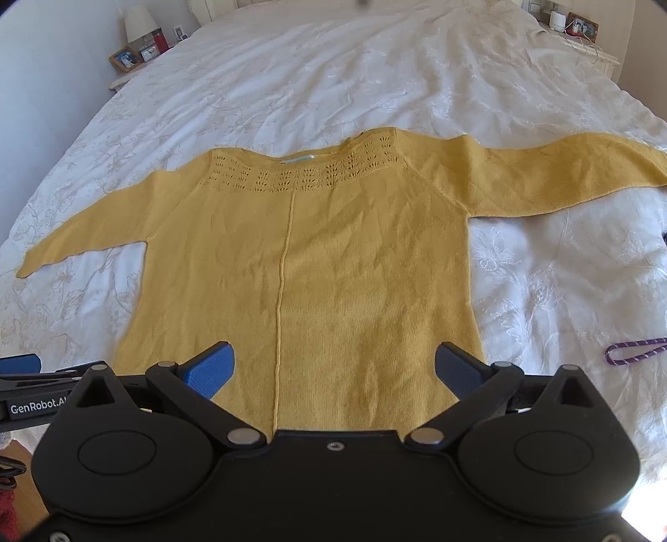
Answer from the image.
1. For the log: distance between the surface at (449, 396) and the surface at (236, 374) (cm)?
Looks like 19.8 cm.
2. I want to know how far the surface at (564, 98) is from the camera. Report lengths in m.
The surface at (564, 98) sits about 0.460 m away.
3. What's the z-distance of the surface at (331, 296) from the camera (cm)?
30.6 cm.
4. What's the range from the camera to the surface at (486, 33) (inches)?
Somewhere near 26.8 in.
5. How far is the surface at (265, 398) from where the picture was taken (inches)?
10.4 in.
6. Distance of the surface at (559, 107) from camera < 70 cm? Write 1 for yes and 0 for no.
1
